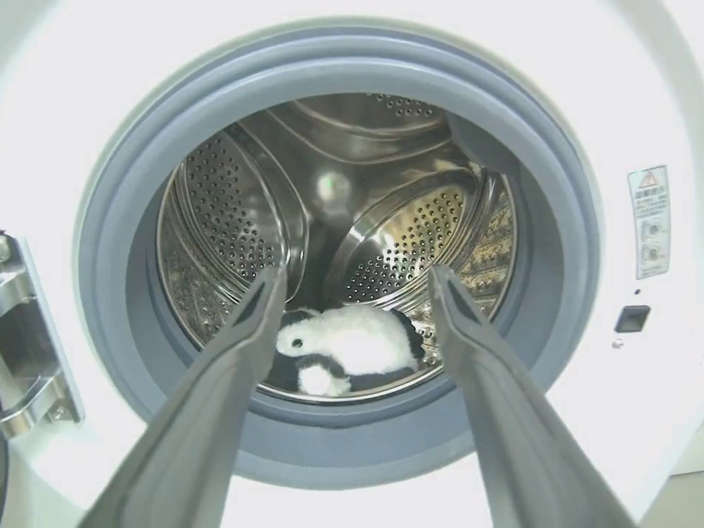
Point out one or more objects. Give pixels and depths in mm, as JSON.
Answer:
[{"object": "drum", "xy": [412, 241], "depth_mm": 651}]

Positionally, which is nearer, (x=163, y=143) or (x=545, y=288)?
(x=163, y=143)

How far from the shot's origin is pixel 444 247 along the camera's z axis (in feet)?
2.158

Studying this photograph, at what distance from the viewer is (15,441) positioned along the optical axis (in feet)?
0.815

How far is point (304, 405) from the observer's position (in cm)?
37.2

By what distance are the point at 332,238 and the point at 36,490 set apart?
0.468 metres

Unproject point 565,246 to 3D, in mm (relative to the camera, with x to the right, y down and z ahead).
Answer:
(137, -11, 227)

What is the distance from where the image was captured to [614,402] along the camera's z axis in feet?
0.950

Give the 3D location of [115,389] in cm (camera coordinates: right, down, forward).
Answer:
(-16.5, 8.8, 25.3)

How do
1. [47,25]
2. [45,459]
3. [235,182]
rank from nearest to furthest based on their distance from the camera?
[47,25] < [45,459] < [235,182]

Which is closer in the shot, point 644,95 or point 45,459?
point 644,95

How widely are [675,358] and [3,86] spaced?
1.475ft

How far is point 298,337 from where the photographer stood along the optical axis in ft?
1.456

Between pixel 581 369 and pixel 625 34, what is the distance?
0.757ft

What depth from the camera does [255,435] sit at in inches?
12.35

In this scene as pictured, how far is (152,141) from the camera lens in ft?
0.610

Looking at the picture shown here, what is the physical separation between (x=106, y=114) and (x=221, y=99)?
0.197 ft

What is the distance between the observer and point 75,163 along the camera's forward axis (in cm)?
19.0
